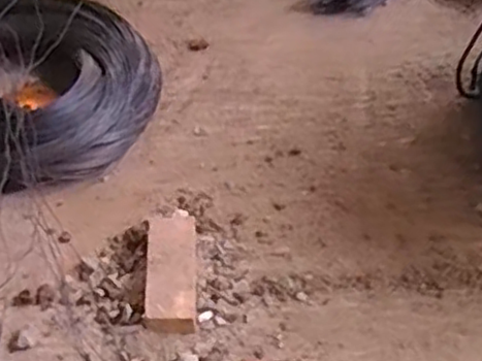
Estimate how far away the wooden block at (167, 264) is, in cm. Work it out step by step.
Endpoints: (176, 209), (171, 333)
True size ≈ 14.1 cm
Size in the image = √((176 − 171)² + (333 − 209)²) = 124 px
Focal length ≈ 700 px
Distance = focal length × true size / size in the image = 700 × 14.1 / 124 = 79.6 cm
